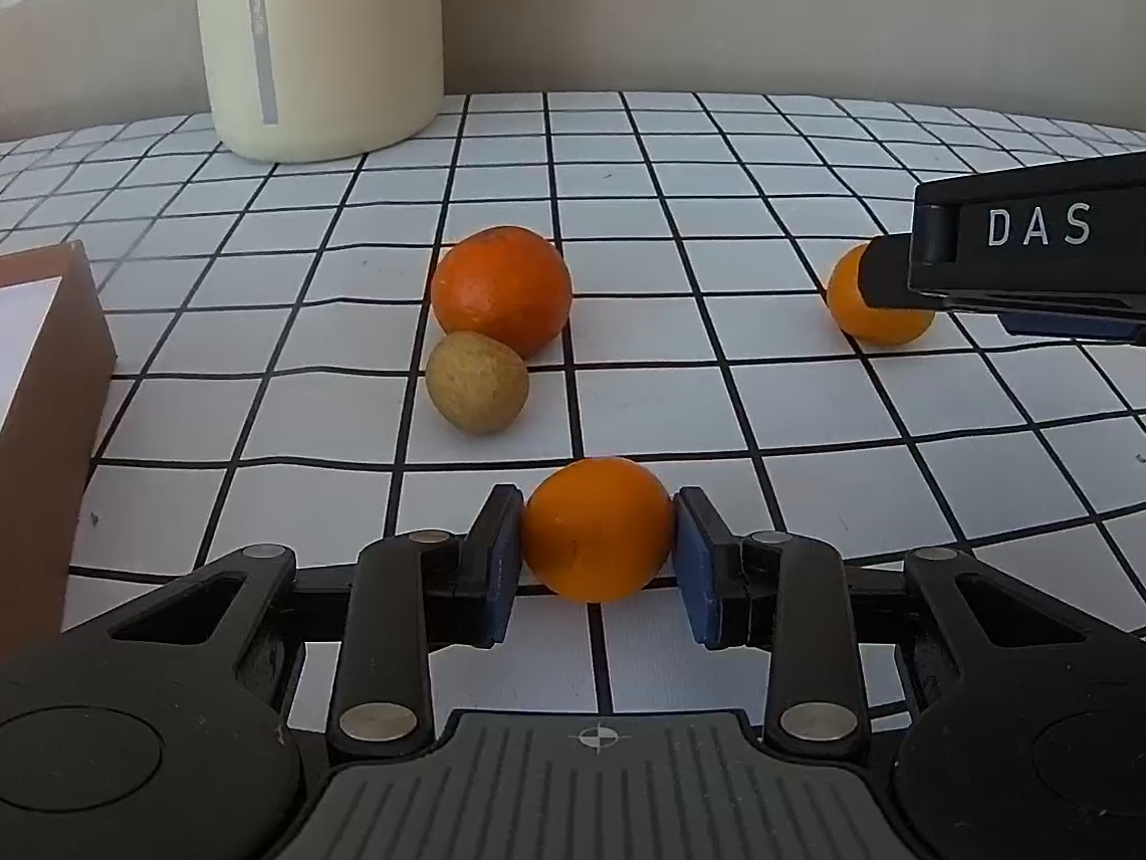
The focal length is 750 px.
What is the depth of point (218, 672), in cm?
6.3
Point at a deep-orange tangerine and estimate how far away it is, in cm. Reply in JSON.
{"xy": [501, 289], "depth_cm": 21.0}
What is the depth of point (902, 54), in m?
0.48
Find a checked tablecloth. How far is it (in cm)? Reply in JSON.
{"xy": [800, 393], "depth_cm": 21.9}
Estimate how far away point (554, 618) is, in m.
0.15
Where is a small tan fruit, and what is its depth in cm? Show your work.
Pixel: (477, 382)
Opposite edges: (425, 364), (524, 404)
Apparent size = √((524 − 425)² + (404 − 364)²) = 107 px
Physical size ≈ 2.8 cm
Depth = focal length × physical size / apparent size = 750 × 2.8 / 107 = 19.6 cm
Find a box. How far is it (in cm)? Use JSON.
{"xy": [31, 434], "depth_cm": 13.9}
